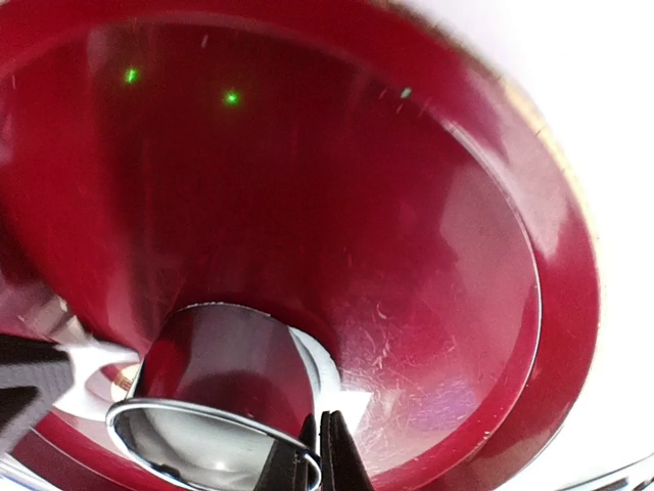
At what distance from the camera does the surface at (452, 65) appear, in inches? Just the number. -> 2.7
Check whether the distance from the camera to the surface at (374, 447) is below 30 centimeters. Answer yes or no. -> yes
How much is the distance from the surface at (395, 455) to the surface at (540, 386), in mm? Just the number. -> 77
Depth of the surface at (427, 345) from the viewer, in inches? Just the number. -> 4.4
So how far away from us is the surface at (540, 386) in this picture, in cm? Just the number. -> 12.0
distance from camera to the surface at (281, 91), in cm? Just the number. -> 7.3
